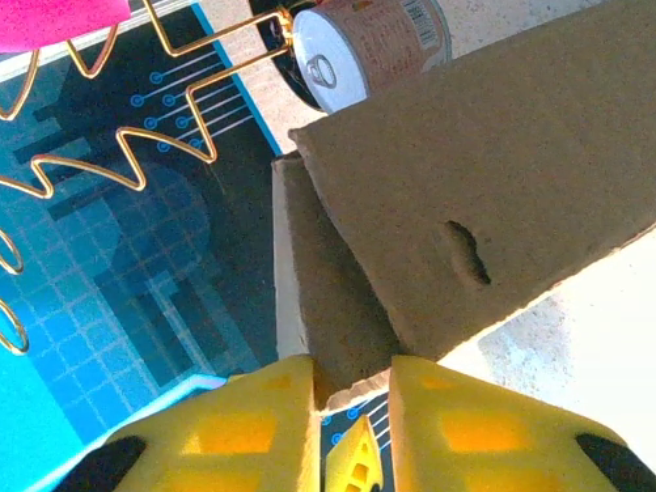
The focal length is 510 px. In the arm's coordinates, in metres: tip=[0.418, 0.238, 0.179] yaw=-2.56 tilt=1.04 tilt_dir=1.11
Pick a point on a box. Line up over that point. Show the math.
Box: at (512, 165)
Going straight down, the gripper lands at: (357, 381)
Offset right in the picture ≈ -0.013 m (as if seen from straight overhead; perspective puts the point's pixel right of the landing spot)
Offset up in the picture ≈ 0.016 m
Picture right, in the arm's axes = (cos(yaw), sin(yaw)) = (cos(-2.56), sin(-2.56)) = (-0.836, -0.549)
Picture up, in the arm's axes = (-sin(yaw), cos(yaw)) = (0.549, -0.836)
Move = offset right * picture right + offset up * picture up = -0.013 * (-0.836, -0.549) + 0.016 * (0.549, -0.836) = (0.020, -0.006) m
New position = tip + move = (0.418, 0.238) + (0.020, -0.006) = (0.438, 0.232) m
Length of the move = sqrt(0.020^2 + (-0.006)^2) = 0.021 m
Lined up before the move (within 0.02 m)? 0.021 >= 0.02, so no
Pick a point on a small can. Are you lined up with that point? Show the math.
Small can: at (381, 34)
Going straight down, the gripper lands at: (357, 381)
Offset right in the picture ≈ -0.159 m (as if seen from straight overhead; perspective puts the point's pixel right of the landing spot)
Offset up in the picture ≈ -0.068 m (as if seen from straight overhead; perspective puts the point's pixel above the landing spot)
Picture right, in the arm's axes = (cos(yaw), sin(yaw)) = (cos(-2.56), sin(-2.56)) = (-0.836, -0.549)
Picture up, in the arm's axes = (-sin(yaw), cos(yaw)) = (0.549, -0.836)
Move = offset right * picture right + offset up * picture up = -0.159 * (-0.836, -0.549) + (-0.068) * (0.549, -0.836) = (0.096, 0.144) m
New position = tip + move = (0.418, 0.238) + (0.096, 0.144) = (0.514, 0.382) m
Length of the move = sqrt(0.096^2 + 0.144^2) = 0.173 m
Lined up (within 0.02 m)? 0.173 >= 0.02, so no
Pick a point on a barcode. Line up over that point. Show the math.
Barcode: at (422, 21)
Going straight down, the gripper lands at: (357, 381)
Offset right in the picture ≈ -0.158 m (as if seen from straight overhead; perspective puts the point's pixel right of the landing spot)
Offset up in the picture ≈ -0.069 m (as if seen from straight overhead; perspective puts the point's pixel above the landing spot)
Picture right, in the arm's axes = (cos(yaw), sin(yaw)) = (cos(-2.56), sin(-2.56)) = (-0.836, -0.549)
Picture up, in the arm's axes = (-sin(yaw), cos(yaw)) = (0.549, -0.836)
Move = offset right * picture right + offset up * picture up = -0.158 * (-0.836, -0.549) + (-0.069) * (0.549, -0.836) = (0.094, 0.144) m
New position = tip + move = (0.418, 0.238) + (0.094, 0.144) = (0.512, 0.382) m
Length of the move = sqrt(0.094^2 + 0.144^2) = 0.172 m
Lined up before the move (within 0.02 m)? 0.172 >= 0.02, so no
